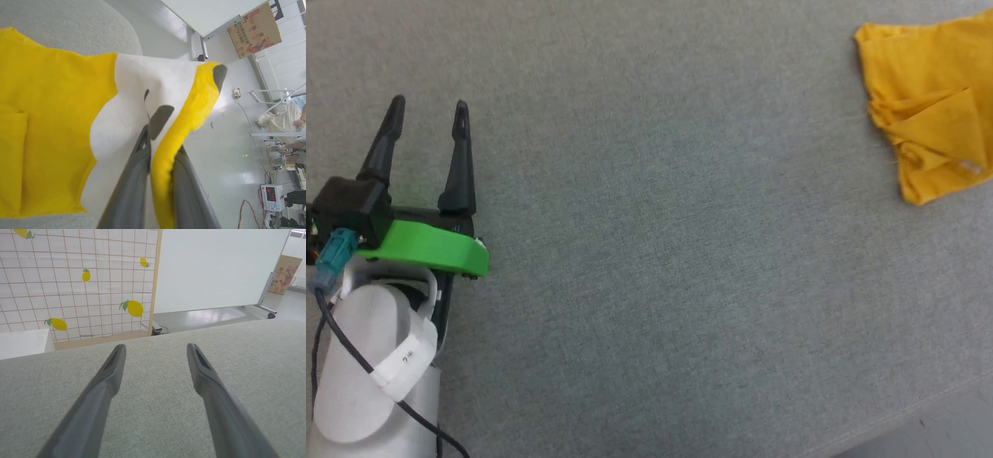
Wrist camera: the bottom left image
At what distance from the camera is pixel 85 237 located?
0.52m

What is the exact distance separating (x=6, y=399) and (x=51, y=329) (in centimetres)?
59.1

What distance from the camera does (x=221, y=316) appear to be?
4.178ft

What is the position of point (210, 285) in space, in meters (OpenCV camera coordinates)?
(0.403, -0.408, 1.079)

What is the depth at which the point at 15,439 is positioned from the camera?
113mm

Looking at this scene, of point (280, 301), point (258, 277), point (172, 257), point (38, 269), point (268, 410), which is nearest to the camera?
point (268, 410)

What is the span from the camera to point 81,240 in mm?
516

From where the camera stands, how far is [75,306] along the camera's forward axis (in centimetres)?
63.0

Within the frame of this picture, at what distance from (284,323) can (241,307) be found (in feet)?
4.03

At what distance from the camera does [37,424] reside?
0.12m

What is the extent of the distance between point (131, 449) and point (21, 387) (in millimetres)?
130

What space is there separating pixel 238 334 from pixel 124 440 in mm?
286

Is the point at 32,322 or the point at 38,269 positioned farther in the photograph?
the point at 32,322

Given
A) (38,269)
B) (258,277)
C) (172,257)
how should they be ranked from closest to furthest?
(38,269) < (172,257) < (258,277)

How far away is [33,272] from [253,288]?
1503 mm

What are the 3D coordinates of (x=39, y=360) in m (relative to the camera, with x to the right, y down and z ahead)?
(-0.148, 0.023, 0.198)

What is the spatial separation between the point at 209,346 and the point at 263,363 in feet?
0.26

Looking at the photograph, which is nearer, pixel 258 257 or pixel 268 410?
pixel 268 410

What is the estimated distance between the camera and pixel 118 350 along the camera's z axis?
3.98 inches

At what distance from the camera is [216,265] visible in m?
1.00

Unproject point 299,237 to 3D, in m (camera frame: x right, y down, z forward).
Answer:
(2.363, -1.701, 2.329)

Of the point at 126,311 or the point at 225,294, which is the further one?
the point at 225,294

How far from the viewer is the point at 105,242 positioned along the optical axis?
1.798 ft
